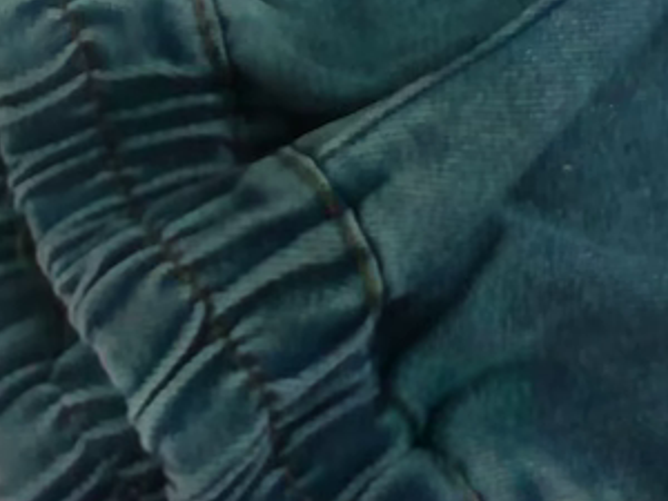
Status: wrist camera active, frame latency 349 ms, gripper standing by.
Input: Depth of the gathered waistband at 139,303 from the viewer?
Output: approx. 21.1 cm
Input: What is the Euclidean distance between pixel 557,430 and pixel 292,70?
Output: approx. 7.5 cm
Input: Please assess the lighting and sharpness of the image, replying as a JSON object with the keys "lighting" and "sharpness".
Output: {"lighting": "dim", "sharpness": "soft"}
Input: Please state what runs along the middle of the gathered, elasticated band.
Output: A line of dark stitching
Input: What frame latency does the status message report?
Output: The reported frame latency is 349 ms.
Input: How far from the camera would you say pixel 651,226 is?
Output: approx. 24.1 cm
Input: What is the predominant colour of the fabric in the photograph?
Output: Dark teal blue
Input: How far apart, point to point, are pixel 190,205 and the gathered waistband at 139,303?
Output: approx. 1.9 cm
